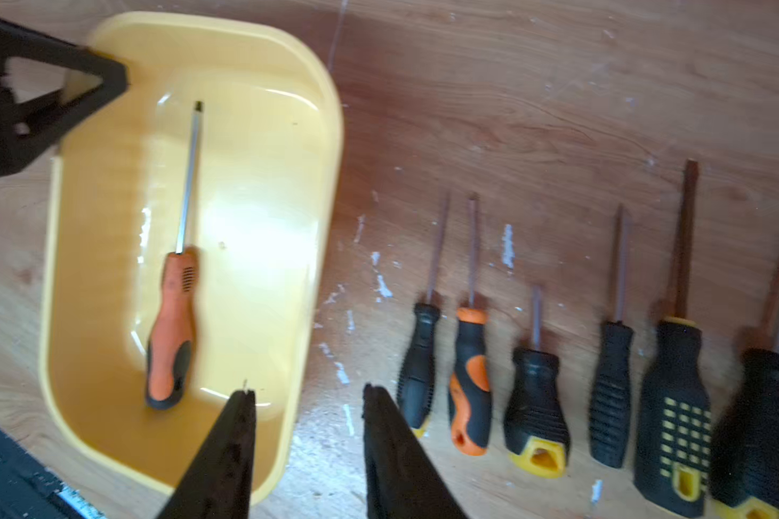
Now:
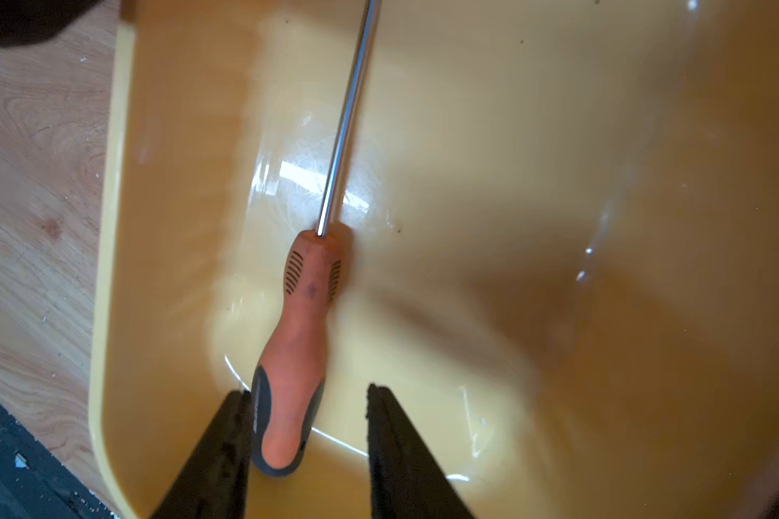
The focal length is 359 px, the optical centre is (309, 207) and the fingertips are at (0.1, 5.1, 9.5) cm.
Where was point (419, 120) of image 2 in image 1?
[227, 186]
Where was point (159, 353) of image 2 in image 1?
[85, 334]
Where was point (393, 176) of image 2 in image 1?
[217, 217]
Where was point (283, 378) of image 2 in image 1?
[160, 340]
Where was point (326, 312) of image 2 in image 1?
[187, 299]
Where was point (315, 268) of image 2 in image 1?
[173, 271]
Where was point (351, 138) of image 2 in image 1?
[193, 198]
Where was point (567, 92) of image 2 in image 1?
[291, 166]
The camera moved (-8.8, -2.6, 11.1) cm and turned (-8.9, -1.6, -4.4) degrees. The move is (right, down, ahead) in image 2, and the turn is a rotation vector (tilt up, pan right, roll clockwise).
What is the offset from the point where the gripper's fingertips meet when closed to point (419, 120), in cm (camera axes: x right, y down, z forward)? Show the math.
In image 1: (227, 186)
Lens distortion: small
Corrected for the turn = (227, 186) rotated by (8.9, 1.6, 4.4) degrees = (240, 123)
Parallax in x = 240 - 419 = -179 px
Pixels from centre = 240 - 309 = -69 px
Depth = (focal length × move right - pixels from centre × move ahead) / parallax = (359 × (-8.8) - (-69) × 11.1) / (-179) = (-3159.2 - (-765.9)) / (-179) = -2393.3 / (-179) = 13.4 cm
Right of the camera ≈ 4.1 cm
Down from the camera ≈ -3.0 cm
From the fingertips = (right, down, depth) - fingertips = (4.1, -3.0, 13.4) - (0.1, 5.1, 9.5) = (4.0, -8.1, 3.9) cm
If I closed now, would that point be between the fingertips? no
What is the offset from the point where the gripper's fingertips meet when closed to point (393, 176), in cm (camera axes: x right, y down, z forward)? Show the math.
In image 1: (217, 217)
Lens distortion: small
Corrected for the turn = (217, 217) rotated by (8.9, 1.6, 4.4) degrees = (228, 154)
Parallax in x = 228 - 393 = -165 px
Pixels from centre = 228 - 309 = -81 px
Depth = (focal length × move right - pixels from centre × move ahead) / parallax = (359 × (-8.8) - (-81) × 11.1) / (-165) = (-3159.2 - (-899.1)) / (-165) = -2260.1 / (-165) = 13.7 cm
Right of the camera = (x - centre x) × depth / focal length = (393 - 309) × 13.7 / 359 = 3.2 cm
Down from the camera = (y - centre y) × depth / focal length = (176 - 207) × 13.7 / 359 = -1.2 cm
From the fingertips = (right, down, depth) - fingertips = (3.2, -1.2, 13.7) - (0.1, 5.1, 9.5) = (3.1, -6.3, 4.2) cm
If I closed now, would that point be between the fingertips? no
